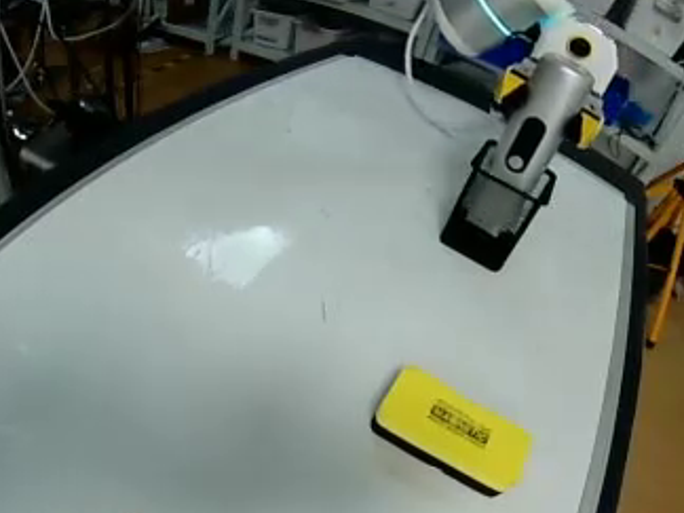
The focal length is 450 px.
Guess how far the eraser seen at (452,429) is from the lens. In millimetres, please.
278 millimetres.

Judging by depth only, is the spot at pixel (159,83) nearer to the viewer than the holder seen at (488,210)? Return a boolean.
False

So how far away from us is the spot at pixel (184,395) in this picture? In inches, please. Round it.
11 inches.

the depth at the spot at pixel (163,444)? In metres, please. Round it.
0.26 metres.

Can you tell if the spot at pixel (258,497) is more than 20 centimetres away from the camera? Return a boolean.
True

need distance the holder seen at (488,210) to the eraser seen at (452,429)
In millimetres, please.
214 millimetres.

